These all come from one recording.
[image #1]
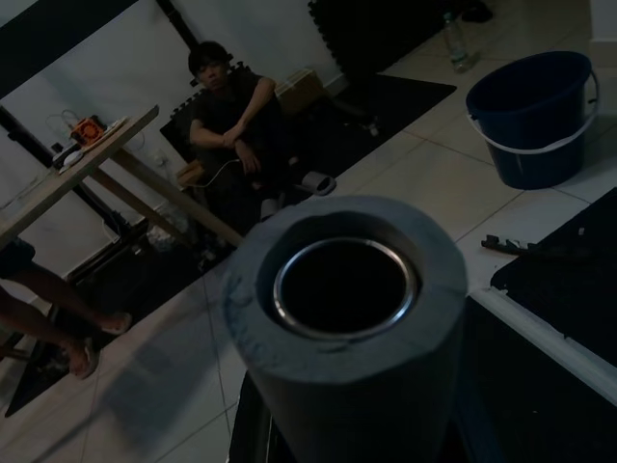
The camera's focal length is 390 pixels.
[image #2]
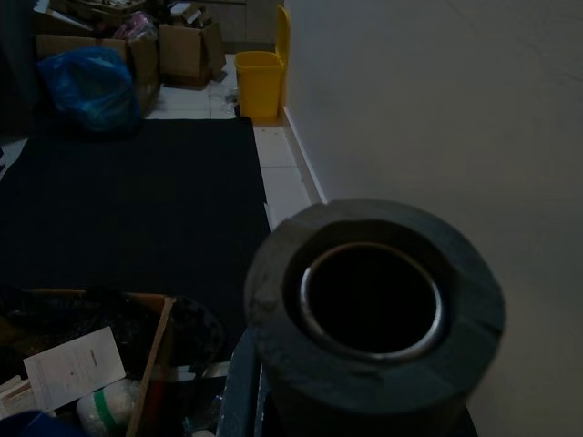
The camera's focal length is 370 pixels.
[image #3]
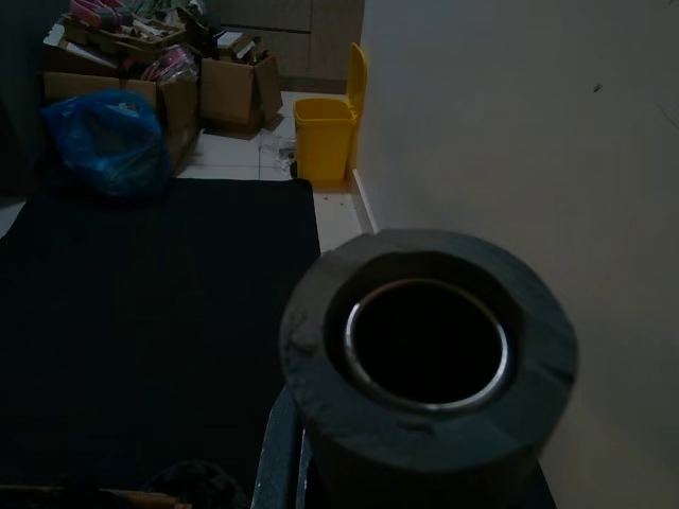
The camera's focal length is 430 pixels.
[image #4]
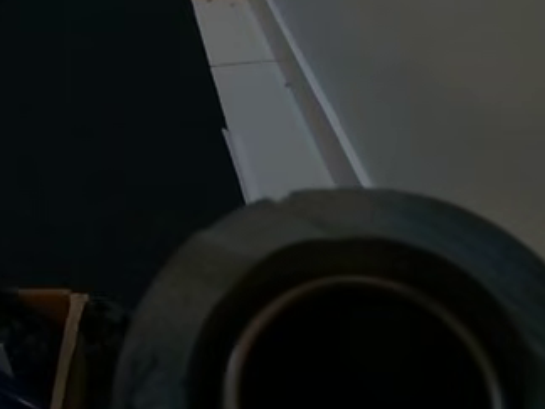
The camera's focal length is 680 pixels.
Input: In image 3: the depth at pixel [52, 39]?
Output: Approximately 133.4 cm
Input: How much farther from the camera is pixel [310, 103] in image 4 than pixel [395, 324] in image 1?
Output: 123.2 cm
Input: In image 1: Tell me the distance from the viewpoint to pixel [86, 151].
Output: Approximately 136.9 cm
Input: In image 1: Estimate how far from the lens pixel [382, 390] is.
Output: Approximately 7.1 cm
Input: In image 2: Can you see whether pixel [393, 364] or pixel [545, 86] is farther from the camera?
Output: Pixel [545, 86]
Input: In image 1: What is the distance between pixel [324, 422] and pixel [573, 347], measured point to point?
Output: Approximately 93.0 cm
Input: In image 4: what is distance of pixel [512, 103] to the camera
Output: Approximately 68.5 cm
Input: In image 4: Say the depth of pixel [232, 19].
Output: Approximately 166.3 cm
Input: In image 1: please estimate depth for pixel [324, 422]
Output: Approximately 8.1 cm
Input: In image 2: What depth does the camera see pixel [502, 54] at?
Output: Approximately 45.4 cm
